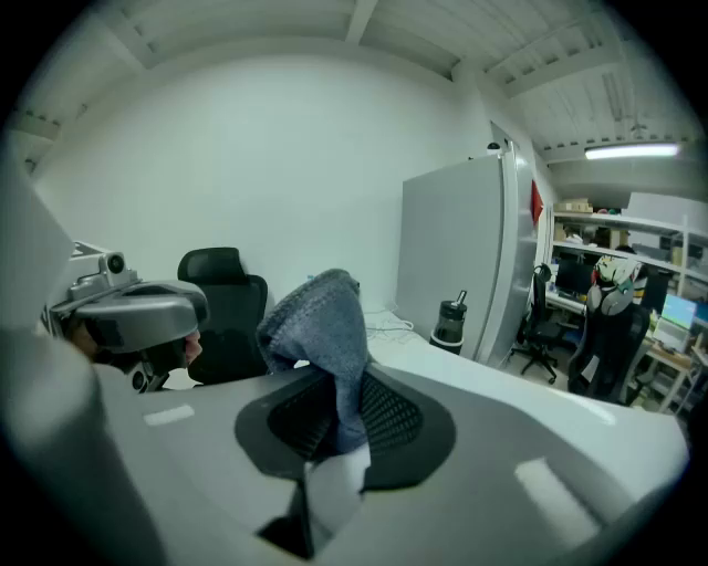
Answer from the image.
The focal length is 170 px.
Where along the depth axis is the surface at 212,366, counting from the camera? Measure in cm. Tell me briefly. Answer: It's 67.1 cm away.
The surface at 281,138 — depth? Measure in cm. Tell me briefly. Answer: Its depth is about 67.0 cm.
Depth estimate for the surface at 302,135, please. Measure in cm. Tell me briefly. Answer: 69.2 cm.
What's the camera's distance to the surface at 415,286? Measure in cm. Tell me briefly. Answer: It's roughly 79.0 cm from the lens.
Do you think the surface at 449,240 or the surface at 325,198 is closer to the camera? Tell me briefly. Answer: The closer one is the surface at 449,240.
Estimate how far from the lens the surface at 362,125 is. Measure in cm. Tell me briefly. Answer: Estimated at 74.9 cm.
